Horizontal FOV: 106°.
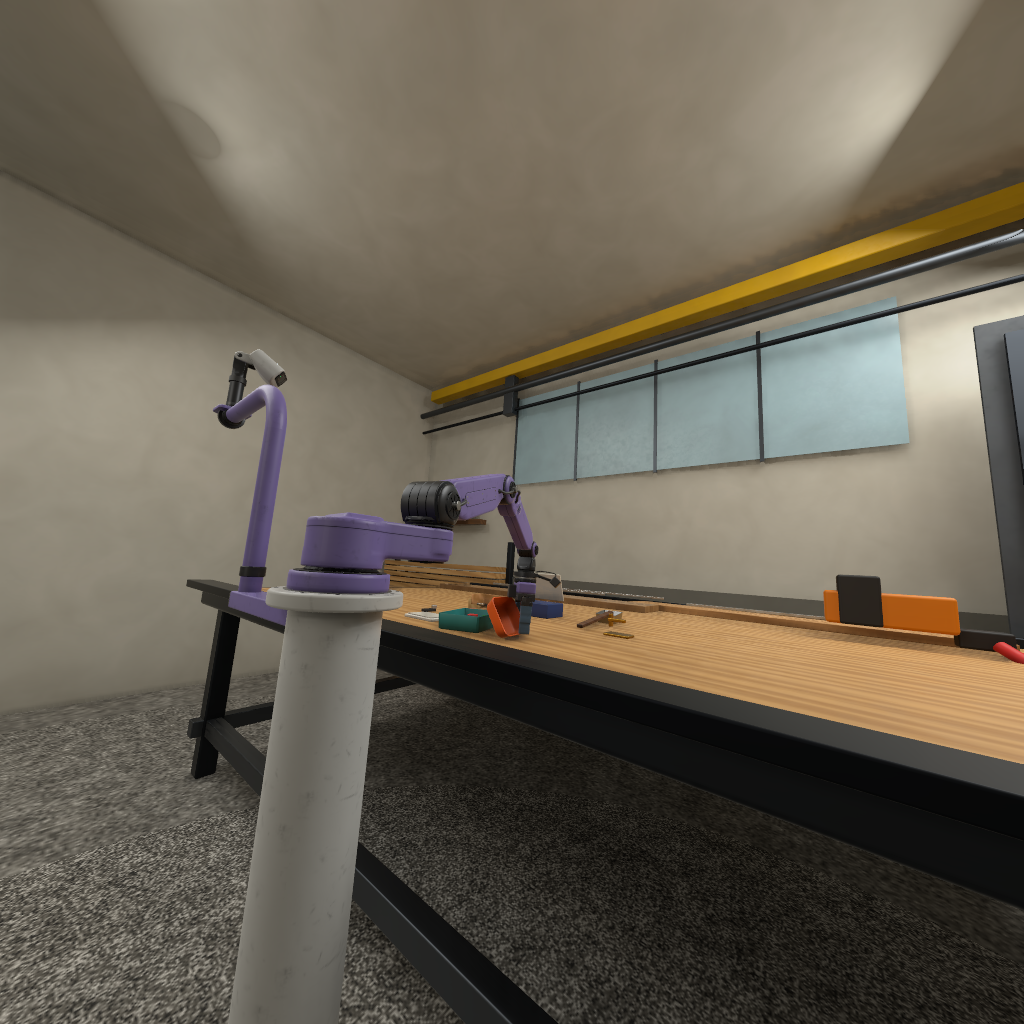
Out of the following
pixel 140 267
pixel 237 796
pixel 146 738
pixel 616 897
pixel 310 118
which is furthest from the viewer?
pixel 140 267

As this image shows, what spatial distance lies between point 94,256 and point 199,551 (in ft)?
6.88

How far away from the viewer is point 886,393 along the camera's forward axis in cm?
221.0

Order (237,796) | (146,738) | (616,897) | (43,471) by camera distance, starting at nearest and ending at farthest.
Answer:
(616,897)
(237,796)
(146,738)
(43,471)

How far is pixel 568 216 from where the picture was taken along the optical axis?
2345mm

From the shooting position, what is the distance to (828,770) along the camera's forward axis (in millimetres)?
369

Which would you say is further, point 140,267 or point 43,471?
point 140,267

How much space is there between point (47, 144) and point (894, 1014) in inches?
194.55

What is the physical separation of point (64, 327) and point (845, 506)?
5.00 m

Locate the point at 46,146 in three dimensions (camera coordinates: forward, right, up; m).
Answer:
(2.125, -2.590, 2.034)

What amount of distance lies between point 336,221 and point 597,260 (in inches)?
68.96

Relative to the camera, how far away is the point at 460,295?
10.148ft

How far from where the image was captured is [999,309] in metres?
2.01

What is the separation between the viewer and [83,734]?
2049 mm

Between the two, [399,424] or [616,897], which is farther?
[399,424]

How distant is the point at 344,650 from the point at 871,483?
290.4 centimetres

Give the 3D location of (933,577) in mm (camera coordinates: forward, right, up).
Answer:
(2011, 2219, -345)

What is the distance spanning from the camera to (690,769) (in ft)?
1.61

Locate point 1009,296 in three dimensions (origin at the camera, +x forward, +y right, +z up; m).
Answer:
(1.997, 2.602, 1.127)

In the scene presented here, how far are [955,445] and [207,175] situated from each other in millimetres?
4450

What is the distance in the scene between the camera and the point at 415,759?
2.01 m

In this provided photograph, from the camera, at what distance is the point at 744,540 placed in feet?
8.41

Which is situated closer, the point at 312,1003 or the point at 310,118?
the point at 312,1003
